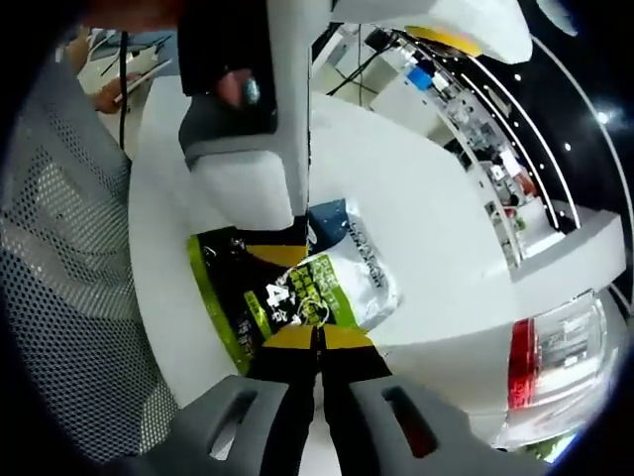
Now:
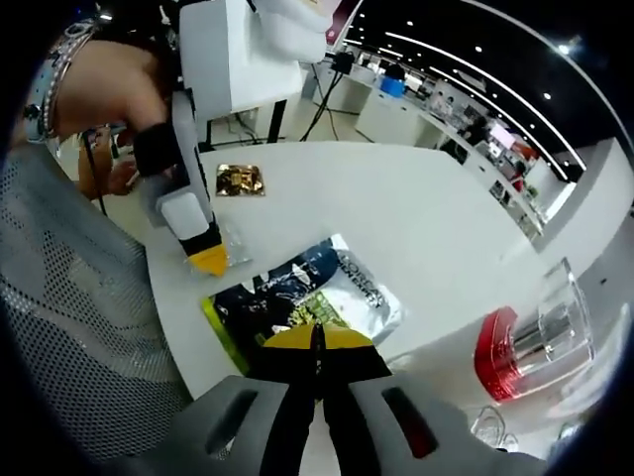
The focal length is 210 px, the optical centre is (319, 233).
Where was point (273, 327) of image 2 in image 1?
[268, 287]
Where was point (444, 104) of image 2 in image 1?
[462, 111]
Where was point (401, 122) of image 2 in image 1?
[419, 114]
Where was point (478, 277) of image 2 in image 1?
[465, 284]
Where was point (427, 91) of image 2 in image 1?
[450, 95]
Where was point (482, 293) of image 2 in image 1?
[465, 300]
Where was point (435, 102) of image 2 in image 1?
[455, 107]
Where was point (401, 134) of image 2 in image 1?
[416, 125]
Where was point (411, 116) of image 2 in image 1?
[429, 112]
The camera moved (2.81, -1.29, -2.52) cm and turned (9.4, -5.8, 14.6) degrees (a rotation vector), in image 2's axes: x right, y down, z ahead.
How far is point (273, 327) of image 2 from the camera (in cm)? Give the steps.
In image 1: (268, 287)
Lens distortion: too large to triangulate
Depth ≈ 15.1 cm
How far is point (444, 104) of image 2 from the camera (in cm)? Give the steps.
In image 1: (462, 111)
Lens distortion: too large to triangulate
Depth ≈ 396.5 cm
